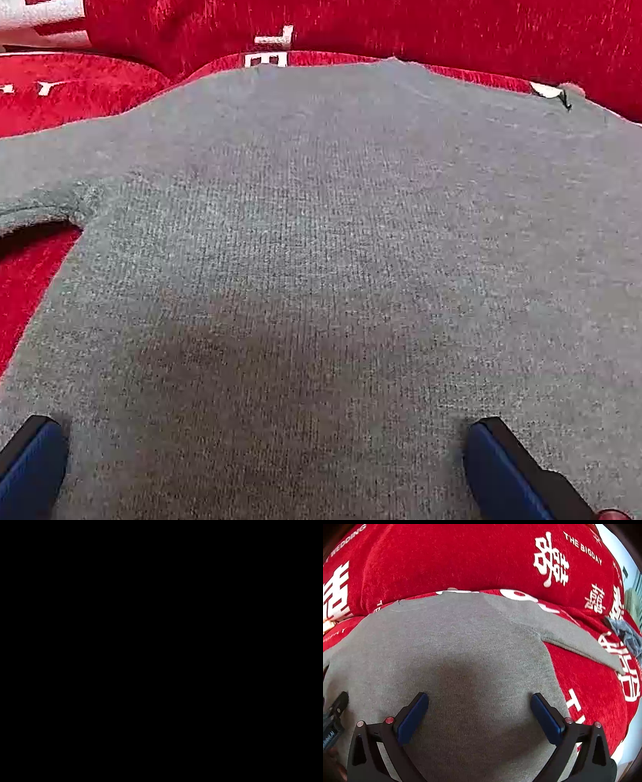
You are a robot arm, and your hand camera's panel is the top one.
depth of the spot at (329,462) (centimetres) ... 10.1
est. distance the spot at (388,252) to the small grey knit sweater at (321,237) (centimetres) ... 2.1
deeper of the spot at (496,425) and the small grey knit sweater at (321,237) ... small grey knit sweater at (321,237)
the spot at (621,246) z-depth (centimetres) ... 16.5
the spot at (400,518) camera depth (centimetres) ... 9.3
depth gap the spot at (388,252) vs the spot at (344,513) (centimetres) ... 5.2
